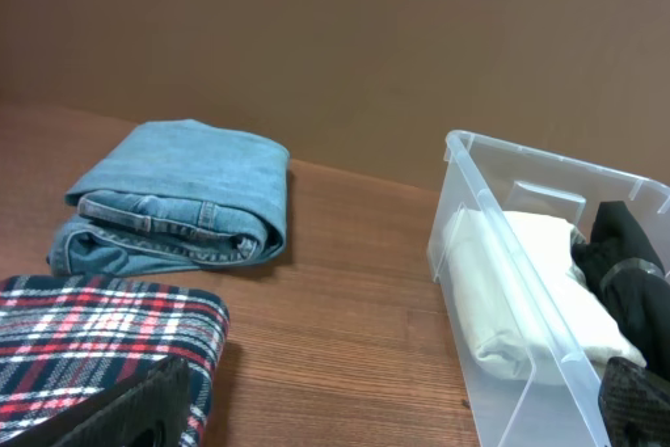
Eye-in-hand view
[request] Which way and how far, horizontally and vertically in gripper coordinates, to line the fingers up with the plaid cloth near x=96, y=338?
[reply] left by 16.0 cm, then down by 7.9 cm
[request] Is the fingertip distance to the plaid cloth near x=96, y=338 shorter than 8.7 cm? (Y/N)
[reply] N
